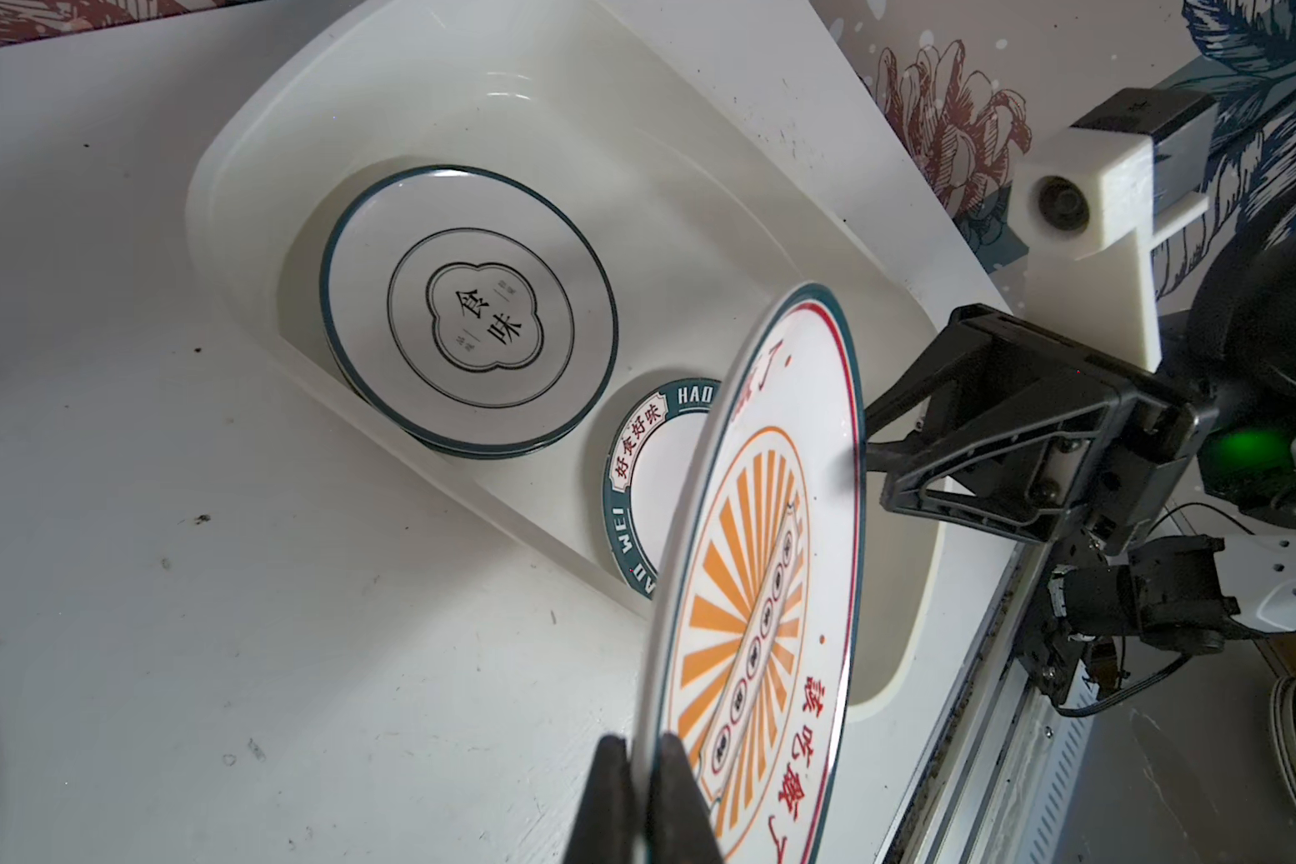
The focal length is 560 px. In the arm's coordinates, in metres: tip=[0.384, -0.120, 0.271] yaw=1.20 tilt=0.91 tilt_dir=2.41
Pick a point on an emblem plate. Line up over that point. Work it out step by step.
Emblem plate: pixel (476, 313)
Where the gripper would land: (434, 696)
Offset right in the image ≈ -0.003 m
Offset up in the image ≈ 0.210 m
Image right, in the arm's axes = (cos(yaw), sin(yaw)) = (cos(1.20), sin(1.20)) = (0.362, 0.932)
Image up, in the arm's axes = (-sin(yaw), cos(yaw)) = (-0.932, 0.362)
Move = offset right * image right + offset up * image up = -0.003 * (0.362, 0.932) + 0.210 * (-0.932, 0.362) = (-0.197, 0.073) m
Goal = tip + move = (0.384, -0.120) + (-0.197, 0.073) = (0.187, -0.047) m
Distance to move = sqrt((-0.197)^2 + 0.073^2) = 0.210 m
Already lined up (within 0.02 m)? 0.210 >= 0.02, so no
